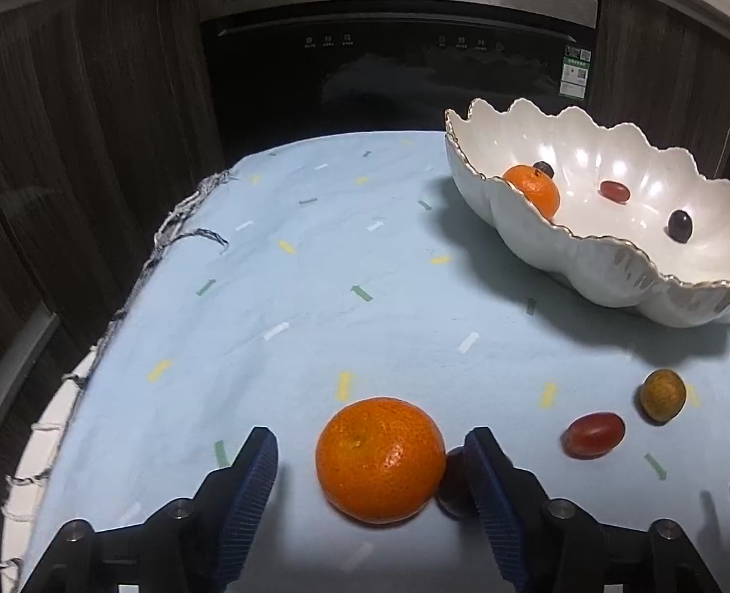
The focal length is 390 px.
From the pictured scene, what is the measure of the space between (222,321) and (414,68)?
471 millimetres

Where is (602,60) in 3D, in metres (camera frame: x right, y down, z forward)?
(0.346, -0.363, 0.419)

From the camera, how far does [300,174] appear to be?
13.25 inches

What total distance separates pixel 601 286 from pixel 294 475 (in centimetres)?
16.2

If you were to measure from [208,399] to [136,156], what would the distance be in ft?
1.42

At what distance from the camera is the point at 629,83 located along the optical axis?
42.9cm

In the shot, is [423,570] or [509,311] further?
[509,311]

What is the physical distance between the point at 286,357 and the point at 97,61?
1.450 ft

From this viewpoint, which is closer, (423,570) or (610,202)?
(423,570)

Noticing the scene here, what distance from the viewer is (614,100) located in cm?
45.5

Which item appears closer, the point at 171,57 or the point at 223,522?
the point at 223,522

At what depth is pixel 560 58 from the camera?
0.43m

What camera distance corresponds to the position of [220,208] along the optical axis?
29.0 centimetres

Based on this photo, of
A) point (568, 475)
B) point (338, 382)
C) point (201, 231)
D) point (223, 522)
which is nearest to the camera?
point (223, 522)

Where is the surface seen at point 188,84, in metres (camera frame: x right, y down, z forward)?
(-0.278, -0.345, 0.509)

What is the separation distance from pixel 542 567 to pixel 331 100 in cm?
60.0

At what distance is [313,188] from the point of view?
0.31 metres

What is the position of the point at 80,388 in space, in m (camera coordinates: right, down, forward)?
(-0.154, 0.045, 0.164)

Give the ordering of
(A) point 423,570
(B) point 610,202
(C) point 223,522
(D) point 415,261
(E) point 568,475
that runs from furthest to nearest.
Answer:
(B) point 610,202, (D) point 415,261, (E) point 568,475, (A) point 423,570, (C) point 223,522

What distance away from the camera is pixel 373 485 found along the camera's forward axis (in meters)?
0.11

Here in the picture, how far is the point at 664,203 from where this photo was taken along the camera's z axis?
0.28 meters

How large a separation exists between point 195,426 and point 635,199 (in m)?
0.39

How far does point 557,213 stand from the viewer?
277mm
